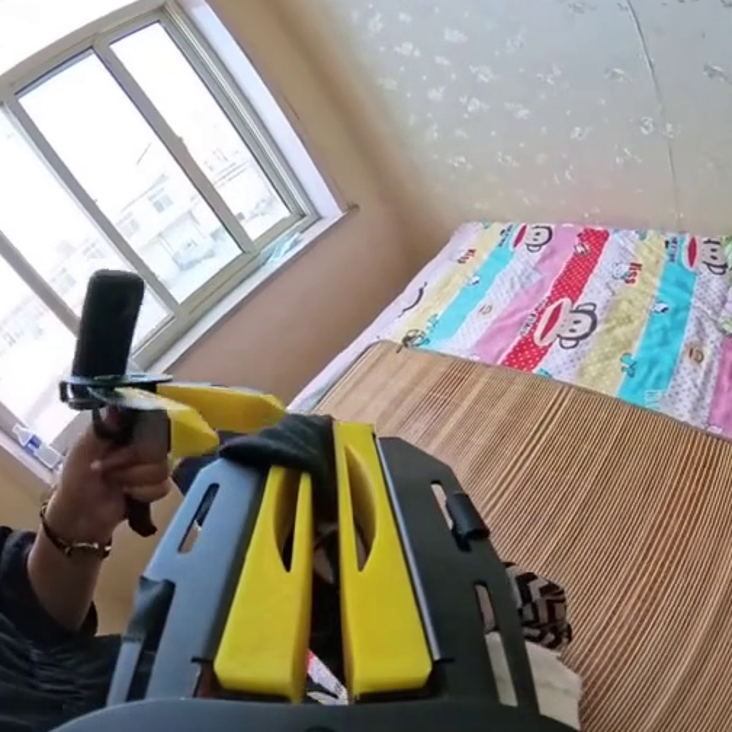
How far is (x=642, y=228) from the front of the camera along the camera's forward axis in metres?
1.338

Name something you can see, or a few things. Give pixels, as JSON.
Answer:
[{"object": "colourful patterned sheet", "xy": [696, 334]}, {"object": "window", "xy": [41, 189]}]

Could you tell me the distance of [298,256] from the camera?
6.281 ft

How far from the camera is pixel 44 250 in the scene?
139.2cm

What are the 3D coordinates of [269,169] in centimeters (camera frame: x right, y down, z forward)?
(-46.7, -102.3, 196.2)

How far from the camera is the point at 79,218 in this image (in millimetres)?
1463

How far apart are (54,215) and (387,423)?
163.4 cm

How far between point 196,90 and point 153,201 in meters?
0.616

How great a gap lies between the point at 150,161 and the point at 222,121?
0.424 metres

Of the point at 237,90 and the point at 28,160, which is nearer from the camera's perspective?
the point at 28,160

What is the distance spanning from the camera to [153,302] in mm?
1687

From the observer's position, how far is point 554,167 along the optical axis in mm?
1450

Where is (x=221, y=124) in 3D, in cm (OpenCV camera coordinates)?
(-67.0, -122.2, 178.4)

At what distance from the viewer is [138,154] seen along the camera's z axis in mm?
1570

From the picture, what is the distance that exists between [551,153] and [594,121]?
23.5 cm

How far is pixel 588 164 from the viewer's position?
1.337 metres
